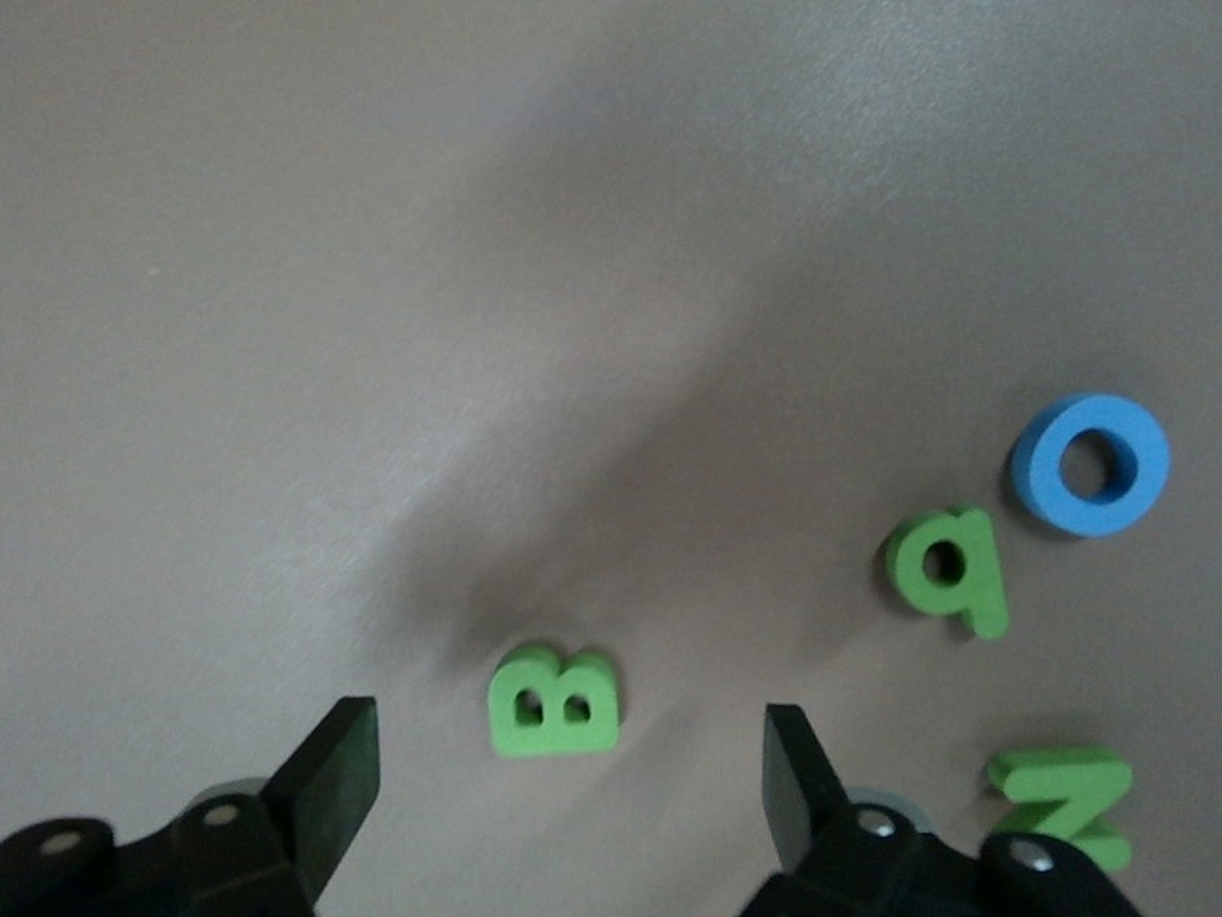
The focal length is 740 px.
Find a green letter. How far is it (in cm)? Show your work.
Position in the image: (545, 711)
Edges: (489, 701), (617, 701)
Apparent size = 617 - 489 = 128 px
Actual size ≈ 3.1 cm
Depth = focal length * actual size / apparent size = 740 * 3.1 / 128 = 17.9 cm
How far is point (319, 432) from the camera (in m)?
0.178
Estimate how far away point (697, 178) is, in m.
0.170
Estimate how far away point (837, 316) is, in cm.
17.5
